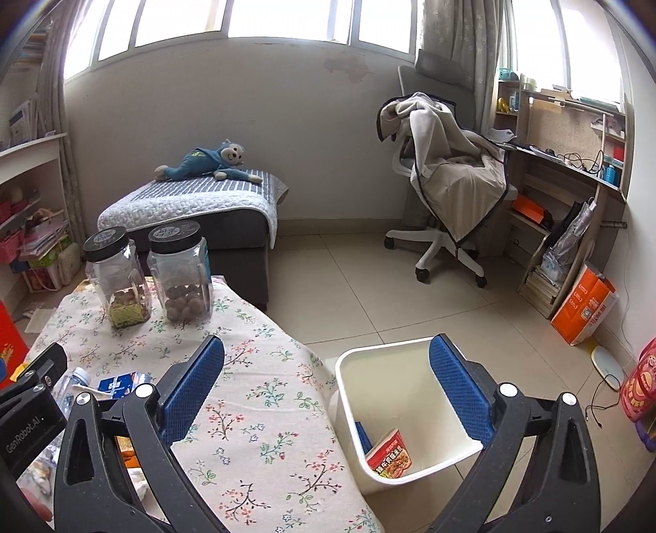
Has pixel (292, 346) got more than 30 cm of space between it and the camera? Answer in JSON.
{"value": true}
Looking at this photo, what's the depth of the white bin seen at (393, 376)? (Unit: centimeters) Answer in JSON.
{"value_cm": 42.6}
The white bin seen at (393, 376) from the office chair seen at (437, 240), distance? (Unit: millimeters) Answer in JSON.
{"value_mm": 896}
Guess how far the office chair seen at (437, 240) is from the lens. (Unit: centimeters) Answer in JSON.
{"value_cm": 115.0}
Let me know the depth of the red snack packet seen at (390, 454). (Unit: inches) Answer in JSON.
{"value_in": 13.9}
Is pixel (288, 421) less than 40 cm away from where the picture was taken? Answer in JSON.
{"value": true}
